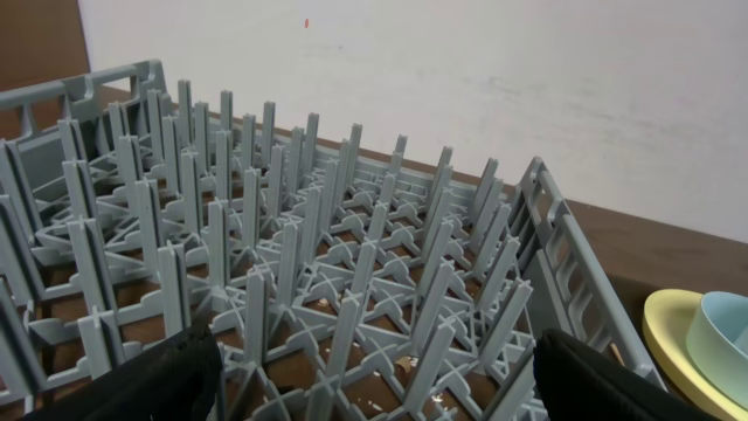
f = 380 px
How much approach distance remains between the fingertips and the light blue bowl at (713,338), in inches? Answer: 6.6
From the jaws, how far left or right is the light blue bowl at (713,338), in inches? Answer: 11.2 to the right
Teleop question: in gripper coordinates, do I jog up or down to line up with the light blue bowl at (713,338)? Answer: down
